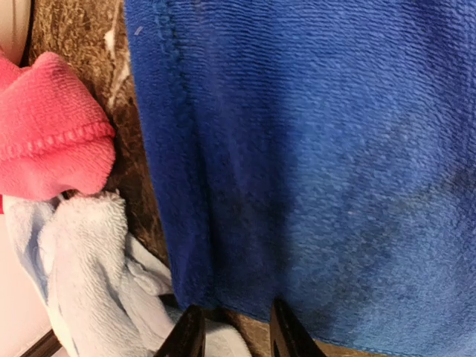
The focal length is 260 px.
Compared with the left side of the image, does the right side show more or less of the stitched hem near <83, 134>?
less
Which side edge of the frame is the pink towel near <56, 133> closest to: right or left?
left
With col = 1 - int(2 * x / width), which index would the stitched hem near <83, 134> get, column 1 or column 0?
column 1
